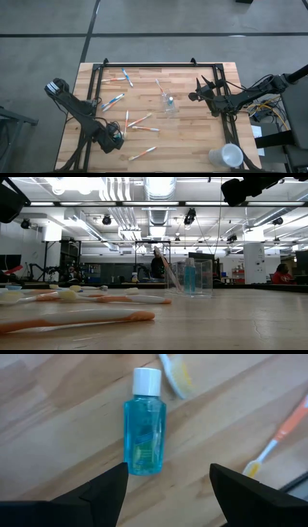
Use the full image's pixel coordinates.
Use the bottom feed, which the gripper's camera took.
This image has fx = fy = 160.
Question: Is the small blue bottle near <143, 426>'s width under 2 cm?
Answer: No

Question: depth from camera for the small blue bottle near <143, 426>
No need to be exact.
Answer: Around 0.13 m

